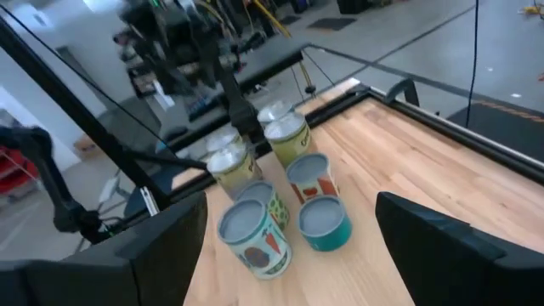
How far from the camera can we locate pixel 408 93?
0.76 meters

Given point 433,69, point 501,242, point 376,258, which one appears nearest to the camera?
point 501,242

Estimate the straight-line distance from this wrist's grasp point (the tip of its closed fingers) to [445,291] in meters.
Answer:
0.05

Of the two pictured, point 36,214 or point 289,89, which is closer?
point 289,89

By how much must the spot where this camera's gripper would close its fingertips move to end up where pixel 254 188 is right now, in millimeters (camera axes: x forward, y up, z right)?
(303, -30, -33)

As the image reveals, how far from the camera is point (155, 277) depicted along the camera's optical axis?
68mm

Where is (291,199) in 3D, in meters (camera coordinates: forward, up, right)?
(0.432, -0.068, 0.034)

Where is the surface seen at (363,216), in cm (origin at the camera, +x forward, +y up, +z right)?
(35.0, -7.7, 11.9)

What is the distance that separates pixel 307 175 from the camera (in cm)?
38.0

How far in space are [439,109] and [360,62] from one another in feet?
4.65

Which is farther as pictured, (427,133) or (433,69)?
(433,69)

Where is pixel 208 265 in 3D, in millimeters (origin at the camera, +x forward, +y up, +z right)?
(606, -243, -135)

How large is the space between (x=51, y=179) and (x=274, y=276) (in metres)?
0.83

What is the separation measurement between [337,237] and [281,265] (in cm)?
7.4

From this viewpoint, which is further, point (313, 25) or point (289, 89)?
point (313, 25)

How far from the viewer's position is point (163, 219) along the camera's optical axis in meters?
0.08

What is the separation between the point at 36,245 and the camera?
9.930ft

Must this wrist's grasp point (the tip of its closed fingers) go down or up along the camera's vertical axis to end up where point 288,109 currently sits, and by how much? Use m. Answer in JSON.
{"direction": "up", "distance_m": 0.097}

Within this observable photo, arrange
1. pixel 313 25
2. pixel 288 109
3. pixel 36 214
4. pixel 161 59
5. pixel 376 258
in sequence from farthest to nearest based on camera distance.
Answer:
1. pixel 313 25
2. pixel 36 214
3. pixel 288 109
4. pixel 161 59
5. pixel 376 258

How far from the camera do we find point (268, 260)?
31.4 centimetres

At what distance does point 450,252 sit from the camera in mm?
70

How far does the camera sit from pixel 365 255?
0.31 meters

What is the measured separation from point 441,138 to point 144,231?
2.174 feet

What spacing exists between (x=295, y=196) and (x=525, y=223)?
0.34 meters

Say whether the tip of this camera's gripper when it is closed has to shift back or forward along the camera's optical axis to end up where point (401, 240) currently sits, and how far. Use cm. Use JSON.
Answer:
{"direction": "back", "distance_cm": 1.8}

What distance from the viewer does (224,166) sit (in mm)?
408

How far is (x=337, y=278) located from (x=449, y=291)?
253 millimetres
